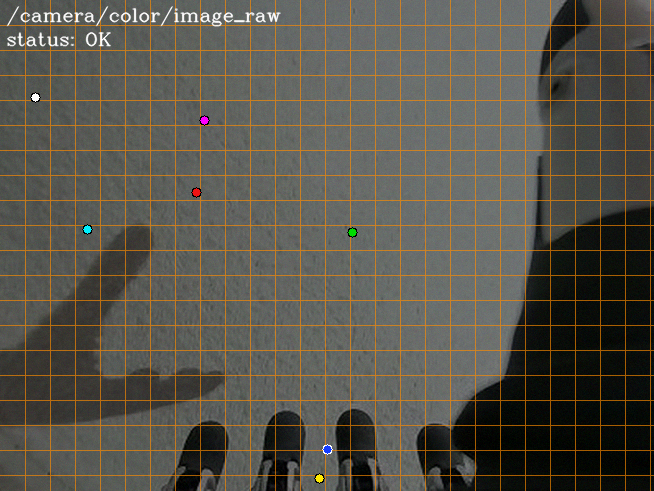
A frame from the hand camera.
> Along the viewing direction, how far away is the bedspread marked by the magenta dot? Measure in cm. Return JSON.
{"value_cm": 26.7}
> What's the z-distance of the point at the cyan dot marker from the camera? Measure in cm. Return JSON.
{"value_cm": 25.8}
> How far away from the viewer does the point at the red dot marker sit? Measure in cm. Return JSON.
{"value_cm": 26.5}
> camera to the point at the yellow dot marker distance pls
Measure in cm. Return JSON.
{"value_cm": 27.1}
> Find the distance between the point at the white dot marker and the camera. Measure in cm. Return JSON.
{"value_cm": 25.6}
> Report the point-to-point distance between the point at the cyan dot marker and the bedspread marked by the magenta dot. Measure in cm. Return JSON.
{"value_cm": 8.2}
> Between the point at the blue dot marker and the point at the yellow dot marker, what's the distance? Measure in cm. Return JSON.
{"value_cm": 1.8}
